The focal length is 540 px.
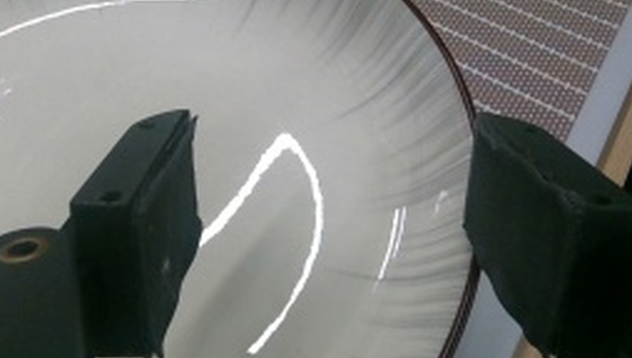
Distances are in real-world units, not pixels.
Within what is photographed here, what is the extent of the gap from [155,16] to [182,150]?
94 mm

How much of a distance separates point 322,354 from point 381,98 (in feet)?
0.225

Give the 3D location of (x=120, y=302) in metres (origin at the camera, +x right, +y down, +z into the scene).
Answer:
(-0.028, 0.018, 0.076)

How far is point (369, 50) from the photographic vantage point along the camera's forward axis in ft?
0.495

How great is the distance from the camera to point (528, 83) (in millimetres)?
184

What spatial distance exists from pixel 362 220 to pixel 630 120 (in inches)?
4.53

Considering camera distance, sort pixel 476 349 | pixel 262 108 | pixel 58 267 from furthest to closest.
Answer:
pixel 262 108
pixel 476 349
pixel 58 267

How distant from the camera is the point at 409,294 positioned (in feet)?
0.378

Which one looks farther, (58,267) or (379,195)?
(379,195)

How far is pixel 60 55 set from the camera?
16.3 centimetres

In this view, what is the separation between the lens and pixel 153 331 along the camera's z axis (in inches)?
3.13

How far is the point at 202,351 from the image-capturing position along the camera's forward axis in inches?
4.79

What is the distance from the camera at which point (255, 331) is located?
0.407 feet

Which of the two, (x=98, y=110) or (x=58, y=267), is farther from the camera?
(x=98, y=110)

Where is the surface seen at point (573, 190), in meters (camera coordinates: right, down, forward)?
(0.035, 0.001, 0.075)

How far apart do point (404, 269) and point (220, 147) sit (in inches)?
2.47

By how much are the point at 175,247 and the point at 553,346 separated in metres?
0.060

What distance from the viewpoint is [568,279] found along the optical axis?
0.243 ft

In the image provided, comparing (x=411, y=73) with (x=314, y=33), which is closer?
(x=411, y=73)

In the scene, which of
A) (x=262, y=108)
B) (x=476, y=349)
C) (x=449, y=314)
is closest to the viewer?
(x=449, y=314)

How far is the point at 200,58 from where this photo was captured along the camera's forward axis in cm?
16.6

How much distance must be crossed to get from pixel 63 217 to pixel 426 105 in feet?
0.321

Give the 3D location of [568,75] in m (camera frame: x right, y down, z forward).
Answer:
(0.087, -0.036, 0.187)
